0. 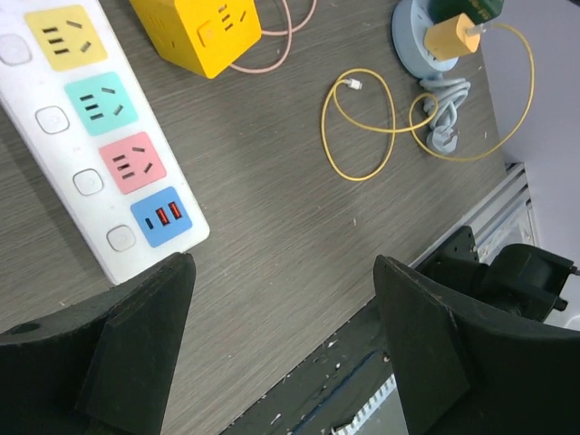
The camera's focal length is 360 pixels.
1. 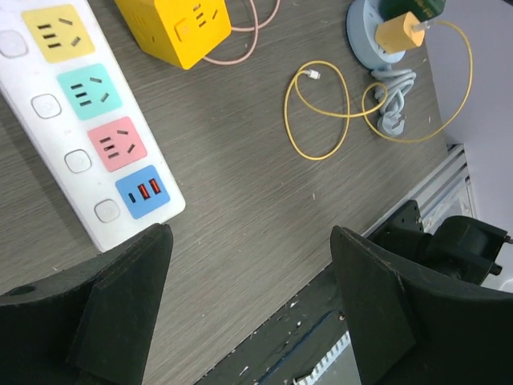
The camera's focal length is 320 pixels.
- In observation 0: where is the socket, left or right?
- left
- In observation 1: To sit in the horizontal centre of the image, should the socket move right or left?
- right
